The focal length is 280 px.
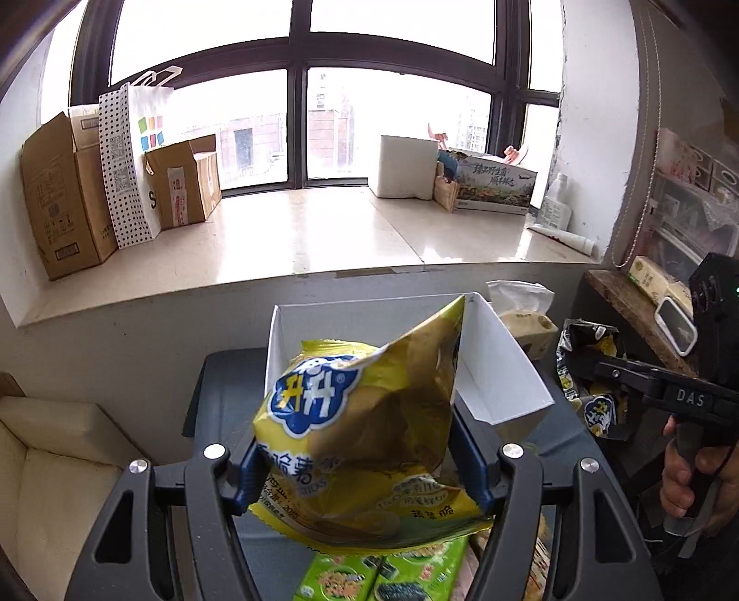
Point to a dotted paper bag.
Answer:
(125, 162)

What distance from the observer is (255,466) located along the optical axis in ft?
0.251

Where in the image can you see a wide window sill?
(300, 236)

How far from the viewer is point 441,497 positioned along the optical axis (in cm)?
8.0

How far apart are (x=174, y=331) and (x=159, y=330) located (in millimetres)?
29

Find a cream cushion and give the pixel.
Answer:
(51, 463)

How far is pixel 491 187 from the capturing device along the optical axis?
2.249 ft

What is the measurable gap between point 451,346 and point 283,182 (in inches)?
34.92

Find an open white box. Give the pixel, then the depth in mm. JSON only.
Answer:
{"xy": [504, 370], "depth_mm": 339}

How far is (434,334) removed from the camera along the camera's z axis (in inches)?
3.45

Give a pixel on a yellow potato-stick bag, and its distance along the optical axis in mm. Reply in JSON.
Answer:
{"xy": [370, 430], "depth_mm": 77}

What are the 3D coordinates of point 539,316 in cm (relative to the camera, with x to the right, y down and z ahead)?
(30.3, -0.7, 42.5)

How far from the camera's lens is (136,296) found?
1.128 ft

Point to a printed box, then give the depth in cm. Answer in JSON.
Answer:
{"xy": [494, 185], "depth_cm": 68.3}

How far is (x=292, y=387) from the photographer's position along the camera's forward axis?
3.47 inches

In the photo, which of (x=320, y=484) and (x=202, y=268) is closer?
(x=320, y=484)

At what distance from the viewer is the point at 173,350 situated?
41.5 centimetres

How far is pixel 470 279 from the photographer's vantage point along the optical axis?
0.478 m

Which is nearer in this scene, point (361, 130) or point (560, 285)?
point (560, 285)

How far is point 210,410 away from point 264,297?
0.617 ft

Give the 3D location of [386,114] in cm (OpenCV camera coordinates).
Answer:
(7.2, -66.9, 74.4)

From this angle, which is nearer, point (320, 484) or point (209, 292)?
point (320, 484)

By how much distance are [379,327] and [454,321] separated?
306mm
